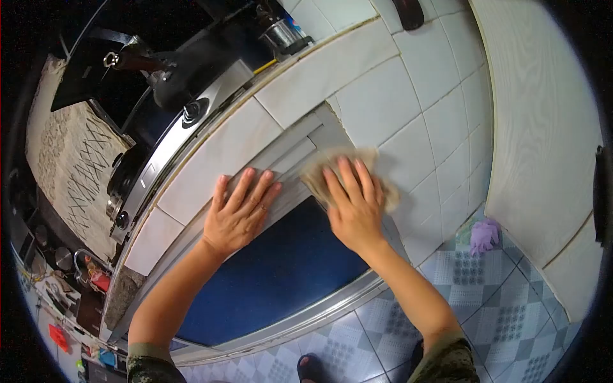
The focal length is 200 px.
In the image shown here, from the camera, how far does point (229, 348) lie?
2.420 feet

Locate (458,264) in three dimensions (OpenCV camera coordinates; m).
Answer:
(0.569, 0.259, 0.562)

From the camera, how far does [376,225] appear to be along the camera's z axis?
1.051 feet

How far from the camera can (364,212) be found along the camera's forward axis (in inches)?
12.19

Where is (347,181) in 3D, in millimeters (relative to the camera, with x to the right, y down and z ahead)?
(60, -25, 306)

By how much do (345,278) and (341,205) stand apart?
40.3 centimetres

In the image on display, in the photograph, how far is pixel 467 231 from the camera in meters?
0.590

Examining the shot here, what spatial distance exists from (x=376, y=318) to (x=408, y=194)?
525 mm

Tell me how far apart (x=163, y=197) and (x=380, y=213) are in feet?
1.189

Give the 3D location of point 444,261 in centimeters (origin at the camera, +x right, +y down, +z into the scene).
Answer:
(52.0, 25.1, 60.2)

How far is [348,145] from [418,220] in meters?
0.336

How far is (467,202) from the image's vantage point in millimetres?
557

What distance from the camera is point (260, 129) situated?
0.244 meters

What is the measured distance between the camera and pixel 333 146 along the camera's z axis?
0.295 meters

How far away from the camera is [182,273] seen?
231 millimetres

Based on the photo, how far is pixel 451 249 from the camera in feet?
1.990

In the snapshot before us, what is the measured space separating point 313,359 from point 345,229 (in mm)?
690

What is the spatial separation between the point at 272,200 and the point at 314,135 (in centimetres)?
11.9
